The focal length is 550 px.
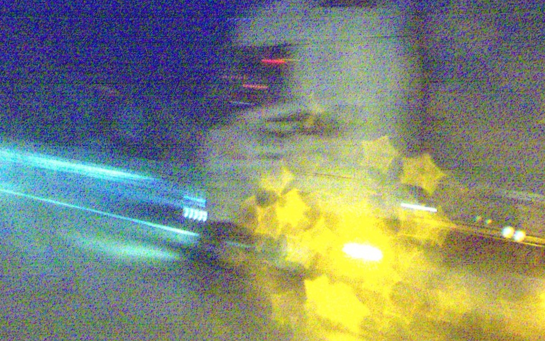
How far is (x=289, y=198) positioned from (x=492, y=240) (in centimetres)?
215

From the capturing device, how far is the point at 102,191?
1542cm

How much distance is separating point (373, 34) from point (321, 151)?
141 cm

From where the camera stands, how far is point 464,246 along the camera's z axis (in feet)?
20.0

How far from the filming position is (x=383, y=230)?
20.6 ft

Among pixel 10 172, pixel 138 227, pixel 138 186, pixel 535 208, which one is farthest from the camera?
pixel 10 172

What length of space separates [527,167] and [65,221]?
7.28 metres

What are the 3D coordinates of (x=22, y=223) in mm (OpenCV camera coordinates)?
(-4054, 837, 8422)

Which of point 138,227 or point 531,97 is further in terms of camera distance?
point 138,227

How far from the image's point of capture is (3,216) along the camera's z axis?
897cm

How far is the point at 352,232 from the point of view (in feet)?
21.0

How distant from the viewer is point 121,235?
28.9 feet

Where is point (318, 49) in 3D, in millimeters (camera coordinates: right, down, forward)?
(531, -1412, 6741)

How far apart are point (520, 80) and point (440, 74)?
738 mm

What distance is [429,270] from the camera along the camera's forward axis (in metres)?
6.11

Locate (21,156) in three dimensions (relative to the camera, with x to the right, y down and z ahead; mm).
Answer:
(-7966, -412, 16352)

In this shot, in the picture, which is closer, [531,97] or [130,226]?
[531,97]

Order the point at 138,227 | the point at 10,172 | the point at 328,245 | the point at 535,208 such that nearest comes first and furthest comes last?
the point at 535,208 → the point at 328,245 → the point at 138,227 → the point at 10,172

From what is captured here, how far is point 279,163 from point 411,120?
5.16ft

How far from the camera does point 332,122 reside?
21.6 ft

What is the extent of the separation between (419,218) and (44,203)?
8468 millimetres

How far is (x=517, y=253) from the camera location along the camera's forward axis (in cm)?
586
